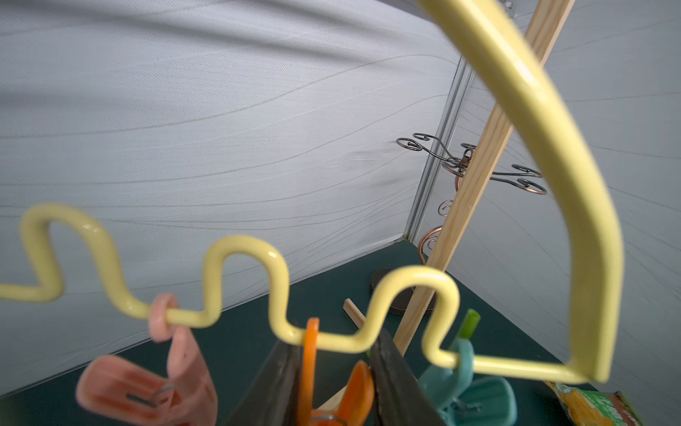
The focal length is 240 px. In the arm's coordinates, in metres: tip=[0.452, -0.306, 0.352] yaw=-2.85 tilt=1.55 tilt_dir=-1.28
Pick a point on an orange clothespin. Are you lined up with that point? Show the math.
Orange clothespin: at (351, 407)
Where the gripper would land if it went straight down: (337, 341)
Error right in the picture ≈ 0.005 m
Error up in the picture ≈ -0.020 m
Picture right, in the arm's axes = (cos(yaw), sin(yaw)) = (cos(-2.85), sin(-2.85)) = (-0.958, -0.287)
Picture up, in the arm's axes = (-sin(yaw), cos(yaw)) = (0.287, -0.958)
Move = error right · picture right + error up · picture up = 0.005 · (-0.958, -0.287) + (-0.020) · (0.287, -0.958) = (-0.011, 0.018) m
Goal = tip + move = (0.452, -0.306) + (-0.011, 0.018) = (0.441, -0.288) m
Distance to move = √((-0.011)² + 0.018²) = 0.021 m
Lined up (within 0.02 m)? 0.021 ≥ 0.02, so no
